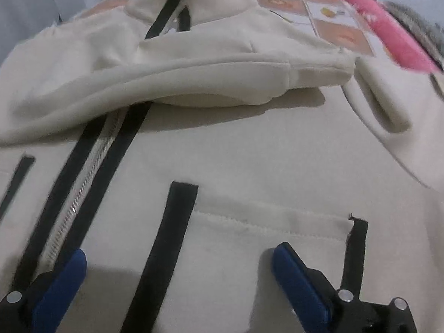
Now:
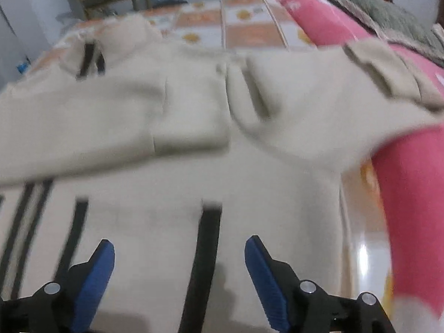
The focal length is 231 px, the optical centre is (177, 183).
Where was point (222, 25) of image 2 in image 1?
[309, 16]
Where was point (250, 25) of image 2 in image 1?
[337, 24]
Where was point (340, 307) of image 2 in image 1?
on the gripper
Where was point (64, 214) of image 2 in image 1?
[149, 201]
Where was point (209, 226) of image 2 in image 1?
[356, 243]
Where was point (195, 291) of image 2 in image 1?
hidden
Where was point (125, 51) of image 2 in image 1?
[219, 11]
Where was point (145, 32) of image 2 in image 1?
out of view
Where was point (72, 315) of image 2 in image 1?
on the gripper
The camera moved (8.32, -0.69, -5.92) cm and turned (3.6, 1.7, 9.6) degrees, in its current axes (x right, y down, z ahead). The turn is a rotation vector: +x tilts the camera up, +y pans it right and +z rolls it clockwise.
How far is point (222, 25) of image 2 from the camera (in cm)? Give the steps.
Match in image 1: (309, 16)
Lens distortion: too large to triangulate
Depth by eye: about 34.8 cm
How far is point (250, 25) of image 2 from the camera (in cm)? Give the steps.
Match in image 1: (337, 24)
Lens distortion: too large to triangulate
Depth by eye: about 33.0 cm
